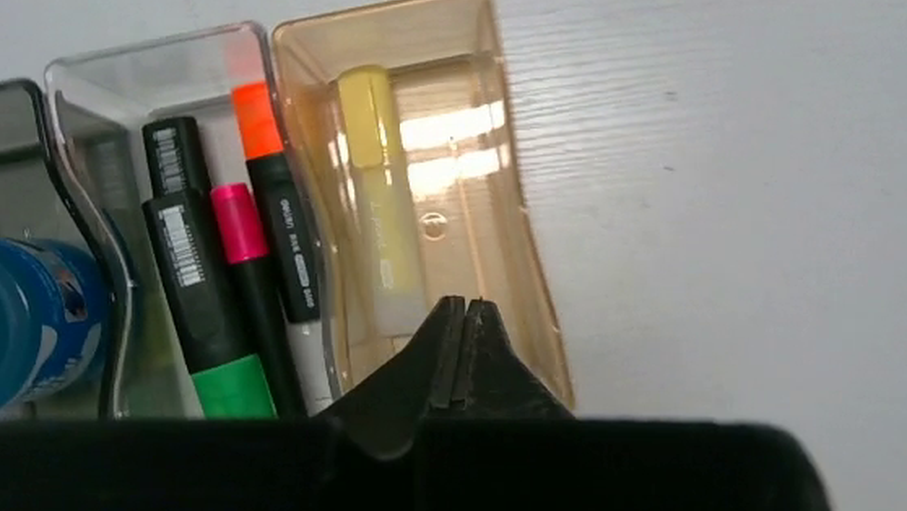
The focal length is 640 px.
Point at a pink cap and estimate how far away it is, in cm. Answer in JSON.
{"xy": [231, 200], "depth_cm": 26.4}
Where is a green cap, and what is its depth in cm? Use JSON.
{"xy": [231, 389], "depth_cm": 25.7}
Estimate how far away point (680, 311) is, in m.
0.296
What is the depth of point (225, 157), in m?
0.291
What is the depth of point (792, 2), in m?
0.299
